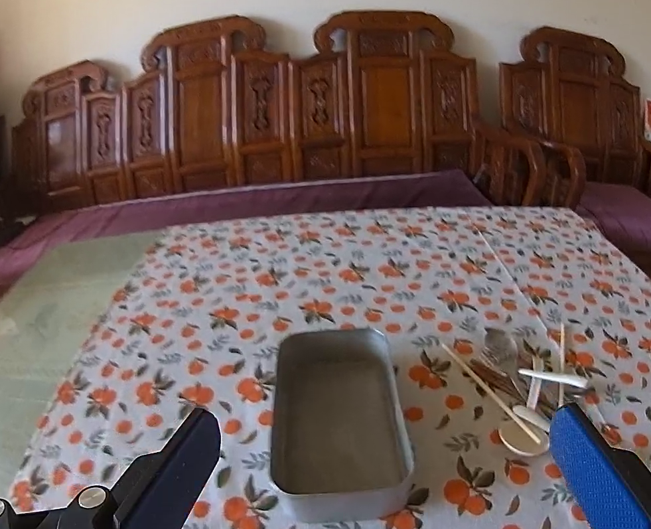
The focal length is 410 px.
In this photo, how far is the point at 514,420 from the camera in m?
0.382

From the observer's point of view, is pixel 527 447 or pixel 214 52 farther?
pixel 214 52

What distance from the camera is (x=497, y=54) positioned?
4.548ft

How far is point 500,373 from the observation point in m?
0.445

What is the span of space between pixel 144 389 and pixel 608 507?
522 millimetres

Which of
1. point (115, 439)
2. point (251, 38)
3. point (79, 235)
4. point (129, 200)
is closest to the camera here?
point (115, 439)

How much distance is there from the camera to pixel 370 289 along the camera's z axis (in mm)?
636

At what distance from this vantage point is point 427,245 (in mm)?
756

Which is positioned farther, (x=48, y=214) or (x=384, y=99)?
(x=48, y=214)

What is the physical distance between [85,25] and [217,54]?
2.366 feet

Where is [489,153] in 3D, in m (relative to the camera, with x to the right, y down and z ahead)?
(0.552, -0.392, 1.289)

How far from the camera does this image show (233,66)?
4.689 ft

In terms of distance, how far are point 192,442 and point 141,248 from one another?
847 millimetres

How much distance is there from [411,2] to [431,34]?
6.28 inches

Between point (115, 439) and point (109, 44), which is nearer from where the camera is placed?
point (115, 439)

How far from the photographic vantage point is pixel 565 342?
1.586ft

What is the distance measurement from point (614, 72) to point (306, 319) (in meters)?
1.734

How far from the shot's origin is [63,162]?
156.2 cm

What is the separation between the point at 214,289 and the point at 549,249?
2.070ft

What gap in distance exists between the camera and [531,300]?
1.890 ft

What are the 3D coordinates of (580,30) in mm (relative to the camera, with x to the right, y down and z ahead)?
(1041, -1045, 1288)

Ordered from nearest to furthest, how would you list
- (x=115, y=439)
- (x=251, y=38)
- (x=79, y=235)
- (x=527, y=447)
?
(x=527, y=447) → (x=115, y=439) → (x=79, y=235) → (x=251, y=38)

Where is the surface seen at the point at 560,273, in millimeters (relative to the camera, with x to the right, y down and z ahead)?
(415, 11, 640)
